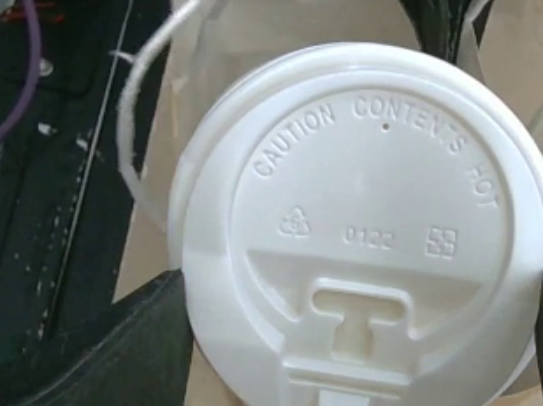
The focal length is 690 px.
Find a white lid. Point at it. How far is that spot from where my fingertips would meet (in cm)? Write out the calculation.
Where the fingertips would meet: at (365, 287), depth ≈ 14.9 cm
White lid: at (364, 220), depth ≈ 14.2 cm
Forward = object depth − fingertip depth = 14.2 − 14.9 = -0.7 cm
Right of the fingertips ≈ 0.0 cm
Down from the fingertips ≈ -1.5 cm
Straight-line distance = √(forward² + right² + down²) = √((-0.7)² + 0.0² + (-1.5)²) = 1.7 cm
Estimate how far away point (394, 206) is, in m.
0.142
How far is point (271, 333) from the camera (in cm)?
14.2
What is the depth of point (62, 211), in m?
0.515
